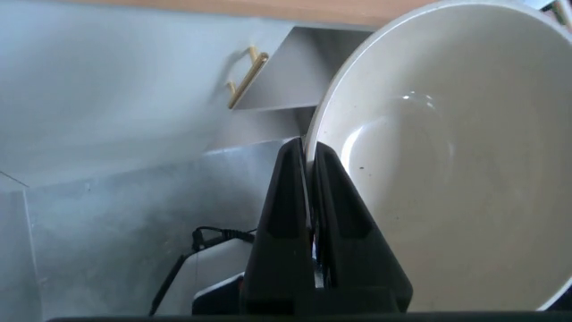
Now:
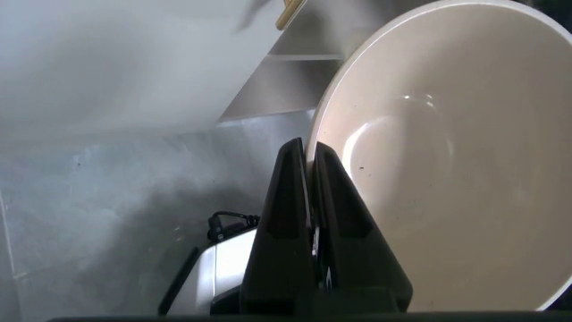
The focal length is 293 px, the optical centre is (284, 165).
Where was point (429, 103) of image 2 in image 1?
moved
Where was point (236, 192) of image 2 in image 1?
[219, 211]
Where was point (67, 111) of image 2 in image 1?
[86, 158]
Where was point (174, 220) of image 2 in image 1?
[166, 235]
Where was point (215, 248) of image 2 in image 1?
[196, 255]
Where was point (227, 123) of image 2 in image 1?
[212, 152]
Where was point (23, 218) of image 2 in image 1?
[45, 234]
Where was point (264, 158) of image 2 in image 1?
[243, 181]
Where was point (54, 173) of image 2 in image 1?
[70, 197]
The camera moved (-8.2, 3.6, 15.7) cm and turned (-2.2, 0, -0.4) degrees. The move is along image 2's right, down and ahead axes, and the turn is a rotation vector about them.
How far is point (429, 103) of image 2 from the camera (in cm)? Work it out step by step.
Match in image 1: it moved, so can't triangulate
Estimated depth ≈ 16.9 cm
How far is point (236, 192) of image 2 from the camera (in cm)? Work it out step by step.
Match in image 1: (219, 211)
Lens distortion: small
With the camera's turn undone = (219, 211) rotated by (2.2, 0, 0.4) degrees = (219, 199)
Disparity in x = 219 − 236 = -17 px
Pixels from centre = 219 − 284 = -65 px
Depth = (focal length × move right − pixels from centre × move ahead) / disparity = (293 × (-8.2) − (-65) × 15.7) / (-17) = (-2402.6 − (-1020.5)) / (-17) = -1382.1 / (-17) = 81.3 cm
